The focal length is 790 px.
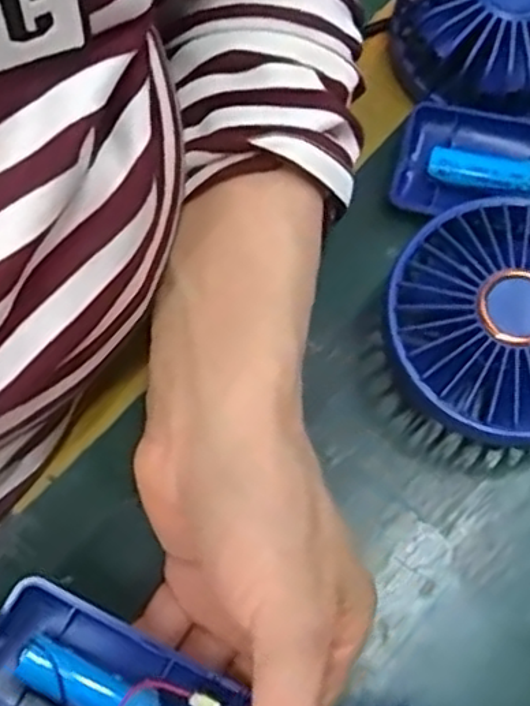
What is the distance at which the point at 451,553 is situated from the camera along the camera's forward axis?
277mm

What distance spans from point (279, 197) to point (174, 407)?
7.4 cm

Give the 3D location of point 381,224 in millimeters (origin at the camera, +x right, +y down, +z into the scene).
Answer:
(48, -52, 320)

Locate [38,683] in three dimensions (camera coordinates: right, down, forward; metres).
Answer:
(-0.066, 0.097, 0.231)

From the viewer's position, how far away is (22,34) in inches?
6.39

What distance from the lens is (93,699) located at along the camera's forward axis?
0.234 meters

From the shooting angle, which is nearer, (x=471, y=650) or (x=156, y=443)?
(x=156, y=443)

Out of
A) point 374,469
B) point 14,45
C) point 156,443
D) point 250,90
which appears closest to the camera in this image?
point 14,45

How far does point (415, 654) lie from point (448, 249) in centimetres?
14.2

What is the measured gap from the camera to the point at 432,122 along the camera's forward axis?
1.045 ft

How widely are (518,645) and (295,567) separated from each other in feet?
0.370

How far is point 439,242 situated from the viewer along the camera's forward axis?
0.273 metres

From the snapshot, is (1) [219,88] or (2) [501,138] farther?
(2) [501,138]

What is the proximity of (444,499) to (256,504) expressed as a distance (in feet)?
0.344

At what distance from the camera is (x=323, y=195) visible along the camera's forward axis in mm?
263

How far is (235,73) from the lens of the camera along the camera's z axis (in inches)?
10.32

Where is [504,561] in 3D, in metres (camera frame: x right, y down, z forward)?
(0.086, 0.075, 0.275)

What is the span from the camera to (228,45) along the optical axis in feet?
0.870

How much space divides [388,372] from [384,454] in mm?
32

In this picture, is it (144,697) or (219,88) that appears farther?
(219,88)

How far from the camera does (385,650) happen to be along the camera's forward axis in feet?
0.881

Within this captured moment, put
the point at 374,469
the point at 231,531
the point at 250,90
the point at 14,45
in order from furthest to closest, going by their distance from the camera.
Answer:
the point at 374,469 → the point at 250,90 → the point at 231,531 → the point at 14,45

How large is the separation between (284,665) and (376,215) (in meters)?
0.187
